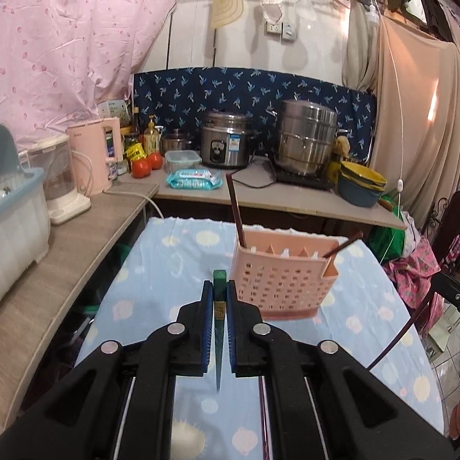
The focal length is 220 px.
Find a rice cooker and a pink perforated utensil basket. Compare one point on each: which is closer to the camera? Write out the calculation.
Rice cooker: at (225, 131), depth ≈ 88.2 cm
Pink perforated utensil basket: at (288, 286), depth ≈ 32.4 cm
Compare the depths: 32.4 < 88.2
Answer: pink perforated utensil basket
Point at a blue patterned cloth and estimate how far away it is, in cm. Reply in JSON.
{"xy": [178, 96], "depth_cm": 106.0}
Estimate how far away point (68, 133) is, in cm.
51.2
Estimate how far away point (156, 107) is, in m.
1.109
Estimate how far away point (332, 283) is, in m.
0.334
